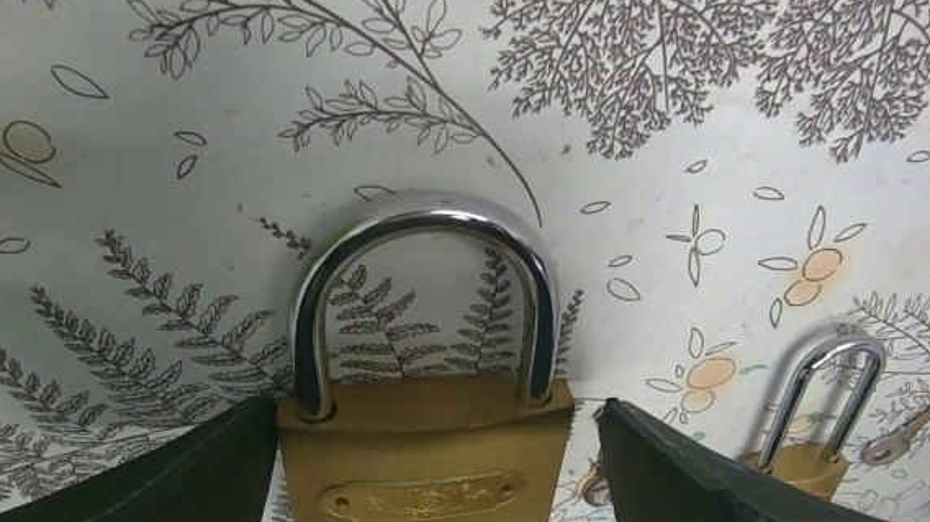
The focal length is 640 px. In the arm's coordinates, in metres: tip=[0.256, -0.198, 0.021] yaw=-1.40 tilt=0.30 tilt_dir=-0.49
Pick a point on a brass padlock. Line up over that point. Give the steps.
Brass padlock: at (408, 470)
Where the gripper would land: (438, 415)
Error right in the image ~ -0.008 m
Error up in the image ~ -0.007 m
Image right, in the arm's axes = (cos(yaw), sin(yaw)) = (cos(-1.40), sin(-1.40)) = (0.170, -0.985)
Image up, in the arm's axes = (-sin(yaw), cos(yaw)) = (0.985, 0.170)
Move = error right * image right + error up * image up = -0.008 * (0.170, -0.985) + (-0.007) * (0.985, 0.170) = (-0.008, 0.007) m
Goal = tip + move = (0.256, -0.198) + (-0.008, 0.007) = (0.248, -0.191) m
Distance to move = sqrt((-0.008)**2 + 0.007**2) = 0.011 m
Already lined up (within 0.02 m)? 0.011 < 0.02, so yes
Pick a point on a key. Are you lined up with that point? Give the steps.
Key: at (888, 447)
Where the gripper would land: (438, 415)
Error right in the image ~ 0.144 m
Error up in the image ~ -0.042 m
Image right, in the arm's axes = (cos(yaw), sin(yaw)) = (cos(-1.40), sin(-1.40)) = (0.170, -0.985)
Image up, in the arm's axes = (-sin(yaw), cos(yaw)) = (0.985, 0.170)
Move = error right * image right + error up * image up = 0.144 * (0.170, -0.985) + (-0.042) * (0.985, 0.170) = (-0.017, -0.149) m
Goal = tip + move = (0.256, -0.198) + (-0.017, -0.149) = (0.239, -0.347) m
Distance to move = sqrt((-0.017)**2 + (-0.149)**2) = 0.150 m
Lined up (within 0.02 m)? 0.150 >= 0.02, so no
